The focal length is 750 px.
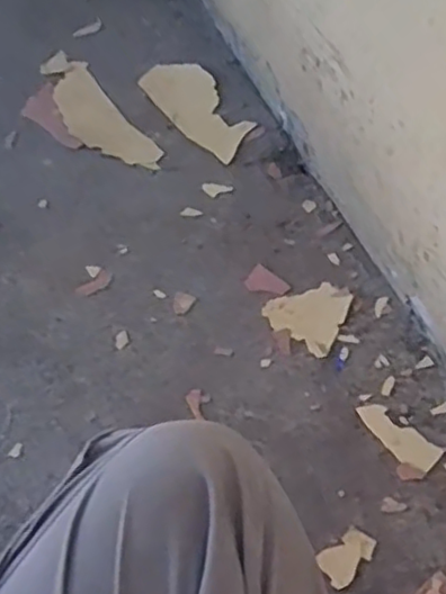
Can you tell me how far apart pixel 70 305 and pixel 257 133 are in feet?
1.050

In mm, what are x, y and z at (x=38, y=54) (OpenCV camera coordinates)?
(-256, -338, 1049)

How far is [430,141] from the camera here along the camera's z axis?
0.574 meters

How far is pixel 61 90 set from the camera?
1007 millimetres

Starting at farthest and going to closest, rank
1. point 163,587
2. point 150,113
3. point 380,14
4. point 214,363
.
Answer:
point 150,113, point 214,363, point 380,14, point 163,587

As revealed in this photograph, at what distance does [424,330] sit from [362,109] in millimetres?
233

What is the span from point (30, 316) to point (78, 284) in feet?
0.203

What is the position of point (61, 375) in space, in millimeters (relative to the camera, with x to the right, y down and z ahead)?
(-168, 81, 788)

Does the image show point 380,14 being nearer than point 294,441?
Yes

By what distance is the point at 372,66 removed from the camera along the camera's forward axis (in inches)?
24.01

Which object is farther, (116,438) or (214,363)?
(214,363)

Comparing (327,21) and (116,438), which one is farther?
(327,21)

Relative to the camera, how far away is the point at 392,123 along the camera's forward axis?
625mm

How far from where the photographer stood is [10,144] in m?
0.968

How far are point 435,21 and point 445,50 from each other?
2.0cm

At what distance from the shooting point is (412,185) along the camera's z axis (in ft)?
2.105

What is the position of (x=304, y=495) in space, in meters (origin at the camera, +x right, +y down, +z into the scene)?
(0.075, 0.183, 0.689)

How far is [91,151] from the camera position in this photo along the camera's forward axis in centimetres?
93.9

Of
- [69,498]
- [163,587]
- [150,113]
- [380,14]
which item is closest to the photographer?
[163,587]

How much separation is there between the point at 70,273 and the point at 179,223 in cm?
13.6

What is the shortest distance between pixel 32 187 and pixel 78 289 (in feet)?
0.550

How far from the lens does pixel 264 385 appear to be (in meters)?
0.751

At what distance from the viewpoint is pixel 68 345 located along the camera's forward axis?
0.799 metres
